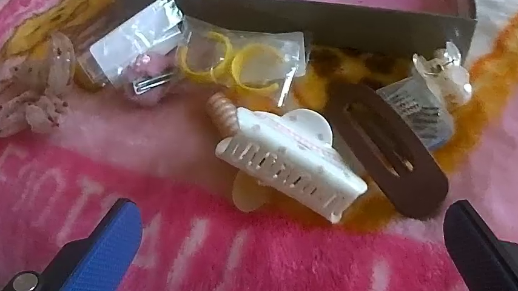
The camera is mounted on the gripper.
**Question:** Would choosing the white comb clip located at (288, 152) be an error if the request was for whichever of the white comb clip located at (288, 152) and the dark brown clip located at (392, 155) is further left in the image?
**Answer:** no

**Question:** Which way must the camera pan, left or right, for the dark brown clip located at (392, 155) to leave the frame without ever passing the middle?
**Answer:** left

